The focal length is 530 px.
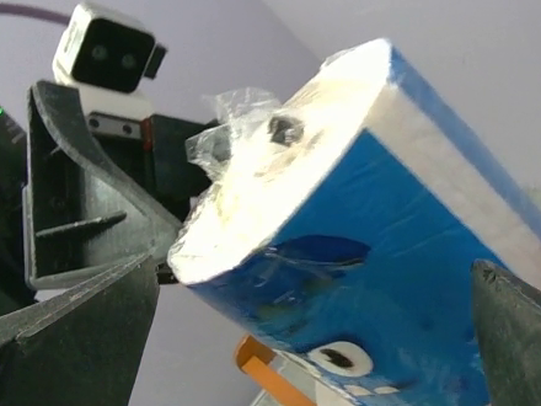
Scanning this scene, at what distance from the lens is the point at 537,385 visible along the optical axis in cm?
9.4

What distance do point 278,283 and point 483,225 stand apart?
0.056m

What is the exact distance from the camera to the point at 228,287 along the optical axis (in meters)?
0.142

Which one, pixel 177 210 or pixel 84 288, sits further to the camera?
pixel 177 210

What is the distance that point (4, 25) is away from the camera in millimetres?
710

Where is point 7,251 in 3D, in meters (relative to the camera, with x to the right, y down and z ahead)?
(-0.166, 0.031, 0.360)

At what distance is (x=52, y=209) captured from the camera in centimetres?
26.0

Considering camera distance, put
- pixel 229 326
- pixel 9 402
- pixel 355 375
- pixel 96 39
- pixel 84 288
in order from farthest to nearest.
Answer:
pixel 229 326 > pixel 96 39 > pixel 355 375 > pixel 84 288 > pixel 9 402

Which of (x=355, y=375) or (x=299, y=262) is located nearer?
(x=299, y=262)

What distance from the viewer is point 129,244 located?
0.769 feet

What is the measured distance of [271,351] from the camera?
589 mm

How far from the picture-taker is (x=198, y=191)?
0.335 metres

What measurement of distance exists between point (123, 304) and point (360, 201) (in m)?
0.062

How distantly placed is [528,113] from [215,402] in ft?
2.110

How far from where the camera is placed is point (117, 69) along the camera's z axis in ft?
1.062

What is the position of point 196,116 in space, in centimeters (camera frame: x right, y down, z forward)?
(-10.7, -12.7, 80.1)

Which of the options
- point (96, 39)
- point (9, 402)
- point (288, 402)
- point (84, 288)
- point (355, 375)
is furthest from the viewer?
point (288, 402)

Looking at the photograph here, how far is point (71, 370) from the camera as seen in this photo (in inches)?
4.20

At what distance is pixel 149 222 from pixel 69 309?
0.121 m

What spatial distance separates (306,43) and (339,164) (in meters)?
0.738

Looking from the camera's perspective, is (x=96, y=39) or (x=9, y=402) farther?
(x=96, y=39)

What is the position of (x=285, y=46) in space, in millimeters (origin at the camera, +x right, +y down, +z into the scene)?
(25, -242, 827)

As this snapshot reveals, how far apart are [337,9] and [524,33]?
27.5 centimetres
